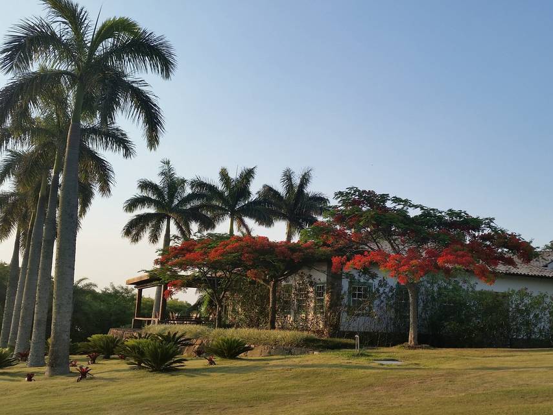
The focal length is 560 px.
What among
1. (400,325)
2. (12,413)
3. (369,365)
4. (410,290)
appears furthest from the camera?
(400,325)

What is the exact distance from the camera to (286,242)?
21.5 metres

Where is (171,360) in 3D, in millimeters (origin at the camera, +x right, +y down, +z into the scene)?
(-2507, 3647, 13279)

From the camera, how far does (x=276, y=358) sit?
14765mm

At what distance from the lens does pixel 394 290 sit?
21429mm

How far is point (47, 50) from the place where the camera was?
1651 centimetres

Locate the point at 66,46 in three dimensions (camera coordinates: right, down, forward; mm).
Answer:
(-6227, -4775, 16502)

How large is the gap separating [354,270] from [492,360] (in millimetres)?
8091

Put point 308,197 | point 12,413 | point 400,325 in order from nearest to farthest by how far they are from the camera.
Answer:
point 12,413, point 400,325, point 308,197

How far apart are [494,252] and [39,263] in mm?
17577

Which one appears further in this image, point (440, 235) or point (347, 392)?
point (440, 235)

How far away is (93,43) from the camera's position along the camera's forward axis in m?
16.5

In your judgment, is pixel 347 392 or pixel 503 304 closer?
pixel 347 392

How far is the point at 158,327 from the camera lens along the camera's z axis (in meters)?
23.9

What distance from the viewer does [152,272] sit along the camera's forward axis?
2409 centimetres

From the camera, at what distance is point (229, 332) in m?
19.1

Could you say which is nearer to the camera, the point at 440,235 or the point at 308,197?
the point at 440,235

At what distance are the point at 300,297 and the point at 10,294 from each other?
17.8 m

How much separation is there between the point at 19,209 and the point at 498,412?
28.9m

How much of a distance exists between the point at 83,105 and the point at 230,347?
9542 mm

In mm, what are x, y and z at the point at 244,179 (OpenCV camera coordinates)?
(-2201, -1908, 38544)

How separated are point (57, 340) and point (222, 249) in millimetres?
7049

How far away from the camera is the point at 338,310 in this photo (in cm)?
2044
